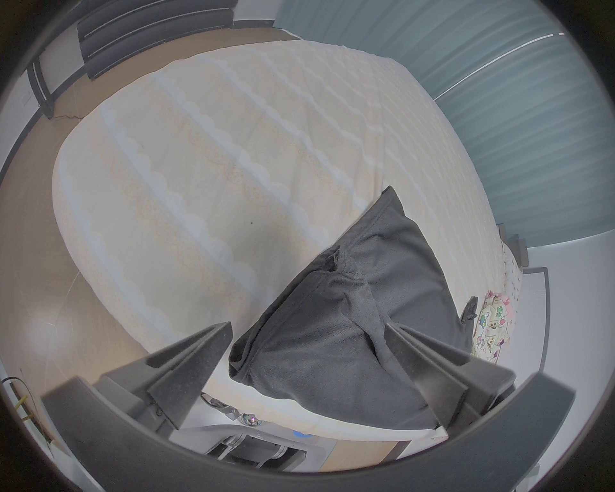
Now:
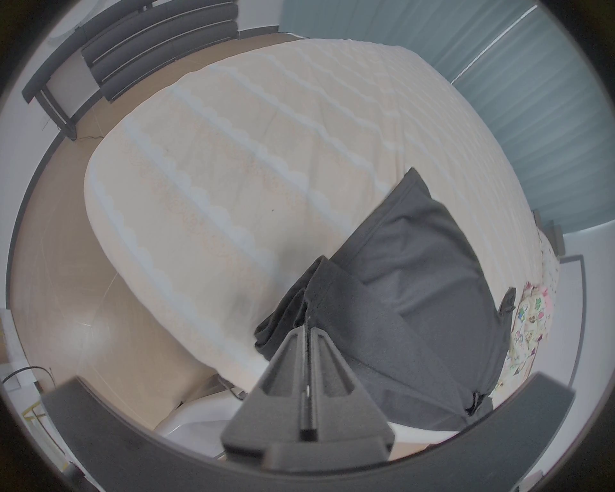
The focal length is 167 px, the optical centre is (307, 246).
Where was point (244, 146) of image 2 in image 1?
[226, 150]
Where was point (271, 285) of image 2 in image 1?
[248, 300]
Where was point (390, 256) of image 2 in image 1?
[363, 271]
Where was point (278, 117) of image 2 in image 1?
[263, 122]
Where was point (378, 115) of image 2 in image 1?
[362, 130]
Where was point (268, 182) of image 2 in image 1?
[248, 192]
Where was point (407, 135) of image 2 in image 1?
[388, 152]
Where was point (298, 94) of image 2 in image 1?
[287, 99]
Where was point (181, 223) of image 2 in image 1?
[153, 231]
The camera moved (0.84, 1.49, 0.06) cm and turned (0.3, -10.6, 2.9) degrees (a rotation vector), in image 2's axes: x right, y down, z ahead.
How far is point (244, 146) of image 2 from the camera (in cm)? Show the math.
Same point in image 1: (226, 150)
Lens distortion: too large to triangulate
Depth by eye ≈ 15.3 cm
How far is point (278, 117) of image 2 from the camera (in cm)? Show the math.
Same point in image 1: (263, 122)
Lens distortion: too large to triangulate
Depth by eye ≈ 17.1 cm
